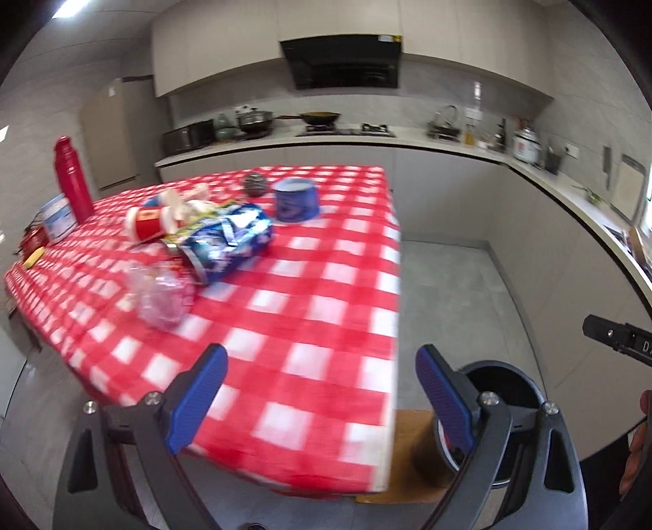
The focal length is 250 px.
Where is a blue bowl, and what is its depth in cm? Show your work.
Location: (295, 194)
Edges: (275, 201), (318, 197)
Size in pixels = sqrt((318 - 275)^2 + (201 - 197)^2) = 43 px
Actual size ≈ 6.5 cm
Distance = focal length * actual size / size in pixels = 250 * 6.5 / 43 = 37.8 cm
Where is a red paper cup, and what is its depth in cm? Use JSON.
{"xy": [143, 223], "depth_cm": 33.8}
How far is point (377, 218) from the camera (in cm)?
36.3
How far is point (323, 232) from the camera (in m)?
0.337
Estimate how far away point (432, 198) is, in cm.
159.6
